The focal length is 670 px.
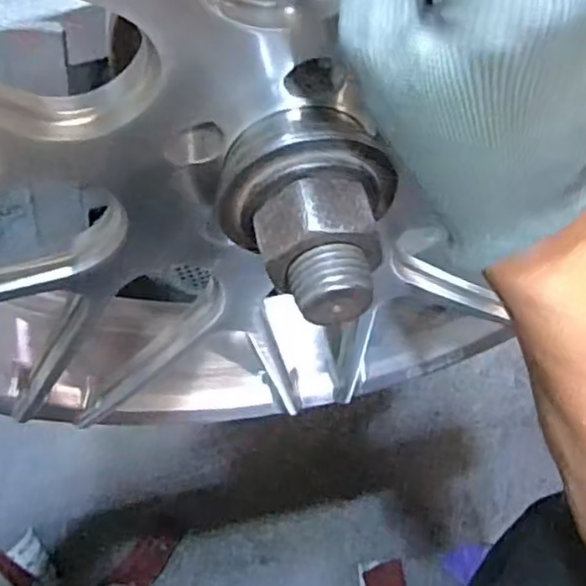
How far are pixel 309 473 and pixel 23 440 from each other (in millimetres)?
411

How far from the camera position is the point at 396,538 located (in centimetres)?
87.4

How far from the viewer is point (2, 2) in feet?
1.71

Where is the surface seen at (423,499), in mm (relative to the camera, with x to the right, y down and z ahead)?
(177, 275, 902)

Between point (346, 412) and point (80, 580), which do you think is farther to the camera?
point (346, 412)

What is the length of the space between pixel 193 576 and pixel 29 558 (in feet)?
0.71

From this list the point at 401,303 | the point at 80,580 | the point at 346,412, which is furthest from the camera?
the point at 346,412

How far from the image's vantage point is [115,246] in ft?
1.16

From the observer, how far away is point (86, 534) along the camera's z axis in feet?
2.93

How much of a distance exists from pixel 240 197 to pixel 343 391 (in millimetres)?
264

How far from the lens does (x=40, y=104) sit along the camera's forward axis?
26.9 cm

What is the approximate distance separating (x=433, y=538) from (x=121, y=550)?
15.73 inches

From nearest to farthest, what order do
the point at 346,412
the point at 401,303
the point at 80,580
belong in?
the point at 401,303, the point at 80,580, the point at 346,412

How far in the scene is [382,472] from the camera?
93.2 cm

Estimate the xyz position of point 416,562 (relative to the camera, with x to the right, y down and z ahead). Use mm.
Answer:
(156, 339, 850)

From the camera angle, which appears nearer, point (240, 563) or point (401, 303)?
point (401, 303)

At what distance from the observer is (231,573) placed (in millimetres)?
866

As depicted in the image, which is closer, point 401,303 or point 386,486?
point 401,303

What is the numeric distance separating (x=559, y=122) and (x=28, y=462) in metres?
0.94

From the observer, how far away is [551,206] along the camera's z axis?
208mm

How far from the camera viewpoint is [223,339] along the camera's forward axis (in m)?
0.53

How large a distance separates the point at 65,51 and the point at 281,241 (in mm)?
337

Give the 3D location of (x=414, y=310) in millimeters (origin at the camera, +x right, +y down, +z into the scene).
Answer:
(101, 14, 550)
